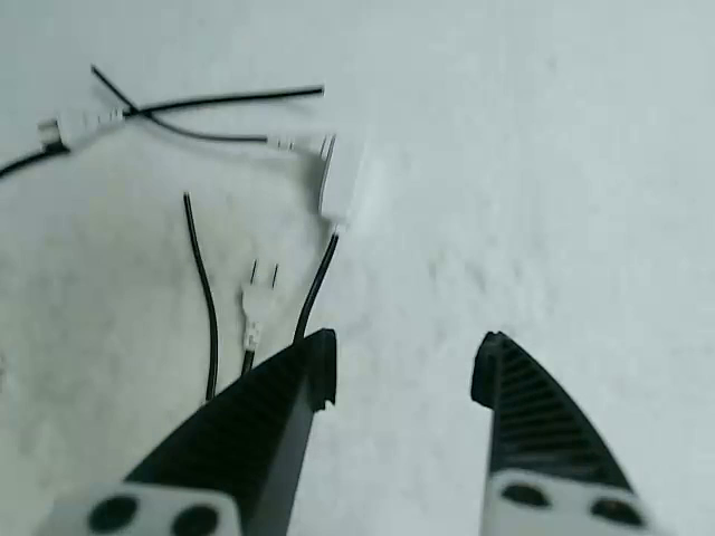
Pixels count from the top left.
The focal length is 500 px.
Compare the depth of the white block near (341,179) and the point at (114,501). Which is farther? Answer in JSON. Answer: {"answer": "white block near (341,179)"}
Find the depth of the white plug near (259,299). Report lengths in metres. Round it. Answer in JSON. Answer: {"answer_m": 0.29}
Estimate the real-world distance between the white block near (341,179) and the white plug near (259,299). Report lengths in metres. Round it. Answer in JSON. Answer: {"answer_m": 0.08}
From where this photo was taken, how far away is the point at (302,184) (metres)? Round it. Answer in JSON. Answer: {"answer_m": 0.30}
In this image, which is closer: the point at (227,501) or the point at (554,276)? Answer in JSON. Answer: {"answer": "point at (227,501)"}
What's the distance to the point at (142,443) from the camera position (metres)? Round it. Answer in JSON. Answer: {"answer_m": 0.30}
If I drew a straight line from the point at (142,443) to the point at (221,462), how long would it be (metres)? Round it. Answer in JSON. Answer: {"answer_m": 0.25}
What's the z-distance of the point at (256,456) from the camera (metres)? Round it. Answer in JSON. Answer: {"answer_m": 0.09}
